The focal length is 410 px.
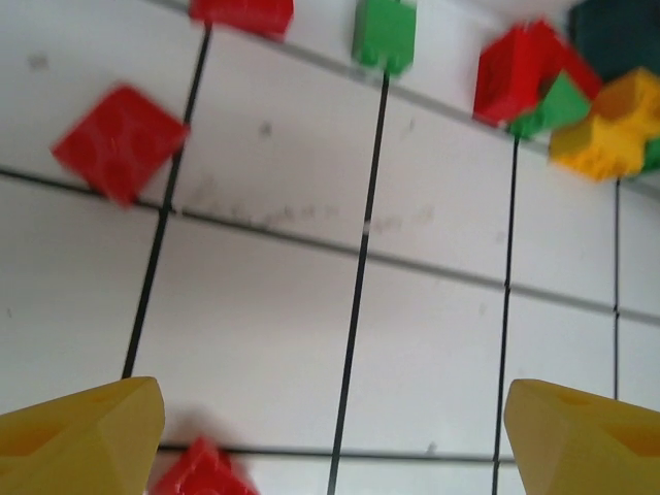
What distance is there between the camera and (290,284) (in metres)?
0.199

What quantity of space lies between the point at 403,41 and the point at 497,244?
13.1 cm

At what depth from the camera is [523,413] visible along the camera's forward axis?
87 mm

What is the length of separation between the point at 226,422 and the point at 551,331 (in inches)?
8.04

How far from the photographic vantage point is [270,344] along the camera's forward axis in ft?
0.630

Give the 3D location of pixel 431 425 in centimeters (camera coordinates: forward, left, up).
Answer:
(21.8, -5.6, -9.4)

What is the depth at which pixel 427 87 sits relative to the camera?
0.246 m

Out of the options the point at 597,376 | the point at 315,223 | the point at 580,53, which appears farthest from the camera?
the point at 580,53

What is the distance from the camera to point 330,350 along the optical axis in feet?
0.665

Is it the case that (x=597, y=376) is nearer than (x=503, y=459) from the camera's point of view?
No

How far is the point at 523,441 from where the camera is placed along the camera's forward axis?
0.087 metres

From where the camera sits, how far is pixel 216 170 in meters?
0.193

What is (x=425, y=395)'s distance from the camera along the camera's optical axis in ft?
0.717

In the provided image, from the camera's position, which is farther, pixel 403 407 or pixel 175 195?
pixel 403 407

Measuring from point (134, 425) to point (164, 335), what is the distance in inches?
3.90

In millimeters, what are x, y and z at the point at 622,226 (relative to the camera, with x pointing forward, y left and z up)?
(297, -216, 17)

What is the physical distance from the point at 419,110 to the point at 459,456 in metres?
0.197
